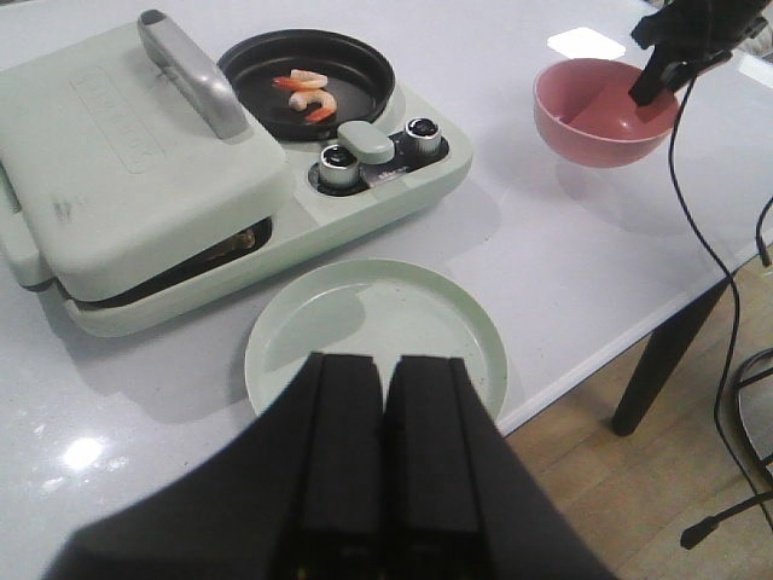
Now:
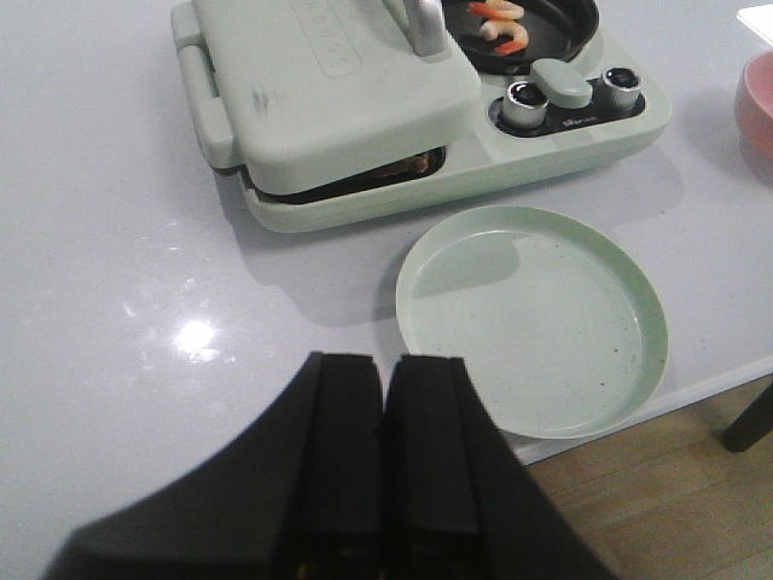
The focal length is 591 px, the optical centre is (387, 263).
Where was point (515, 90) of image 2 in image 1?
[327, 154]
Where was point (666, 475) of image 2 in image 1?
[571, 474]
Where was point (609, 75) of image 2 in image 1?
[411, 127]
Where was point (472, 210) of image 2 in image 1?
[310, 273]
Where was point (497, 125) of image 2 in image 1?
[318, 188]
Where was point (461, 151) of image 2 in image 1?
[287, 219]
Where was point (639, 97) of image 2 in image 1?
[442, 141]
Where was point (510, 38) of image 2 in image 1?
[318, 105]
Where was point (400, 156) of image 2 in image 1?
[221, 237]
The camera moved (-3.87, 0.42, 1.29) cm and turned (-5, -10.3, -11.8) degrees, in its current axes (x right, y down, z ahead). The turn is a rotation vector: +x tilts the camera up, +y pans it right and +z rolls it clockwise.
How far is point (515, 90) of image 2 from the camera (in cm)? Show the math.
Same point in image 1: (327, 154)
Lens distortion: small
Corrected for the turn = (327, 154) rotated by (5, 10.3, 11.8) degrees = (462, 100)
Parallax in x = 462 - 515 = -53 px
Pixels from centre = 462 - 387 = 75 px
Depth = (focal length × move right - pixels from centre × move ahead) / parallax = (591 × (-3.87) - 75 × 1.29) / (-53) = (-2287.17 - 96.75) / (-53) = -2383.92 / (-53) = 45.0 cm
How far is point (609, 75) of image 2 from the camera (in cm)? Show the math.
Same point in image 1: (411, 127)
Lens distortion: small
Corrected for the turn = (411, 127) rotated by (5, 10.3, 11.8) degrees = (555, 86)
Parallax in x = 555 - 609 = -54 px
Pixels from centre = 555 - 387 = 168 px
Depth = (focal length × move right - pixels from centre × move ahead) / parallax = (591 × (-3.87) - 168 × 1.29) / (-54) = (-2287.17 - 216.72) / (-54) = -2503.89 / (-54) = 46.4 cm
